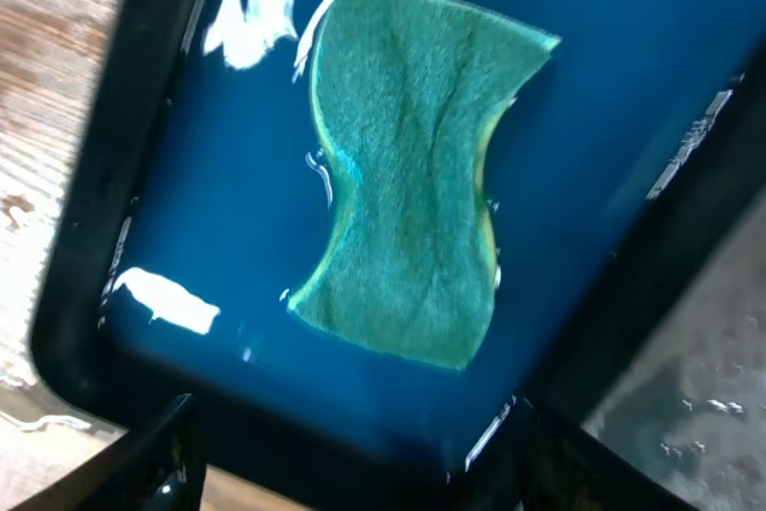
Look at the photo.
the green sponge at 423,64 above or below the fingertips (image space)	above
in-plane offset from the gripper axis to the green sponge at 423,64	0.019 m to the right; 0.064 m up
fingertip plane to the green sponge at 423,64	0.073 m
